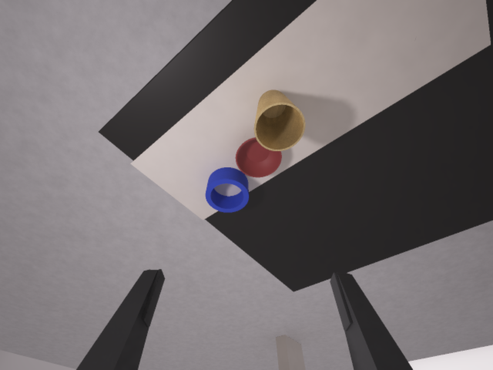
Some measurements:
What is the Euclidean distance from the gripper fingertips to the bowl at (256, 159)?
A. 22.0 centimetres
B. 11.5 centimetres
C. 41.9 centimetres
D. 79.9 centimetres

C

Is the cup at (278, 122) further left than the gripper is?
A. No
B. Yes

A

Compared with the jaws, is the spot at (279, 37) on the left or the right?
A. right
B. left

A

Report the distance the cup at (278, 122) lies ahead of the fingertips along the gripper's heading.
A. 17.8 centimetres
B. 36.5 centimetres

B

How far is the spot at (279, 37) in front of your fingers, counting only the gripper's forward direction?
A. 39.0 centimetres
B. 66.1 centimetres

A

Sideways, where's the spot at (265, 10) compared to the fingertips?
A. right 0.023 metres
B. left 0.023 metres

A

